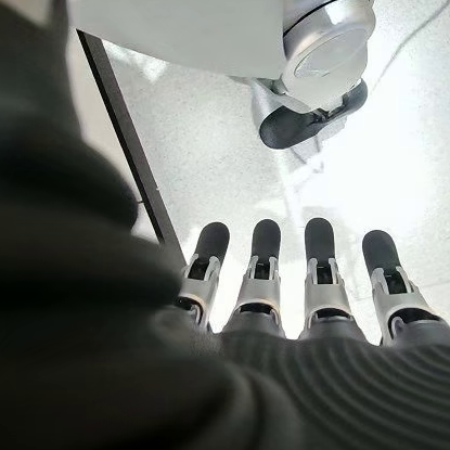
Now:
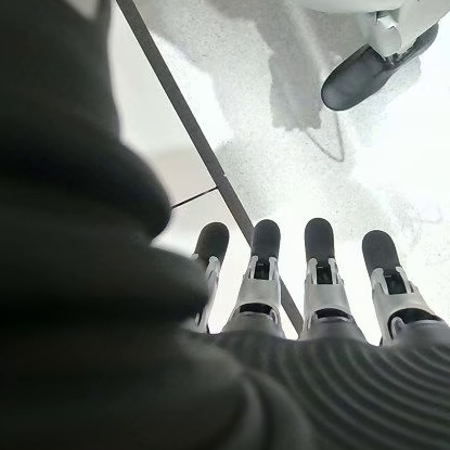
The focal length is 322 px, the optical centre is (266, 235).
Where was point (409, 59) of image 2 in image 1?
[340, 116]
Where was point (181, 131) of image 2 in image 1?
[113, 140]
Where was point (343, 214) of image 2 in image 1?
hidden
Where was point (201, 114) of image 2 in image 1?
[141, 125]
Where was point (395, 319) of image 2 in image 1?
on the gripper
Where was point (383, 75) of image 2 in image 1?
[315, 125]
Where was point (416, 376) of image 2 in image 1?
on the gripper
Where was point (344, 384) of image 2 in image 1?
on the gripper
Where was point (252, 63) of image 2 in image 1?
[199, 87]
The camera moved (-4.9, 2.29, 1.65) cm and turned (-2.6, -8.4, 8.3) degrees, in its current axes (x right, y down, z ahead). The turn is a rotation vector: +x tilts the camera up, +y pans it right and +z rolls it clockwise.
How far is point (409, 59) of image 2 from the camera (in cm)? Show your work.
Match in image 1: (340, 116)
Lens distortion: small
Without the rotation = (340, 116) rotated by (2.6, 8.4, -8.3) degrees = (373, 80)
Shift in x = 373 - 409 = -36 px
Pixels from centre = 373 - 266 = 107 px
Depth = (focal length * move right - pixels from centre * move ahead) / shift = (322 * (-4.9) - 107 * 1.65) / (-36) = (-1577.8 - 176.55) / (-36) = -1754.35 / (-36) = 48.7 cm
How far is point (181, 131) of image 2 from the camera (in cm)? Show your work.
Match in image 1: (113, 140)
Lens distortion: small
Without the rotation = (113, 140) rotated by (2.6, 8.4, -8.3) degrees = (154, 149)
Shift in x = 154 - 181 = -27 px
Pixels from centre = 154 - 266 = -112 px
Depth = (focal length * move right - pixels from centre * move ahead) / shift = (322 * (-4.9) - (-112) * 1.65) / (-27) = (-1577.8 - (-184.8)) / (-27) = -1393 / (-27) = 51.6 cm
